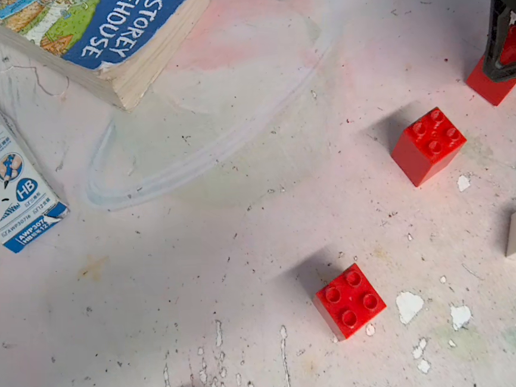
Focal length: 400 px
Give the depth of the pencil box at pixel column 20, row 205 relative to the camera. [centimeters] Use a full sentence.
The depth of the pencil box at pixel column 20, row 205 is 29.9cm.
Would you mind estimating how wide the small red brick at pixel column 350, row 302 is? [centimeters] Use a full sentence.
For the small red brick at pixel column 350, row 302, the width is 3.4cm.
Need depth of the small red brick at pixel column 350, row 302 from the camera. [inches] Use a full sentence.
The estimated depth of the small red brick at pixel column 350, row 302 from the camera is 9.6in.
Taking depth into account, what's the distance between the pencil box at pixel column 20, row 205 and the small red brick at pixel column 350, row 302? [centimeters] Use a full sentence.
The direct distance between the pencil box at pixel column 20, row 205 and the small red brick at pixel column 350, row 302 works out to 24.9cm.
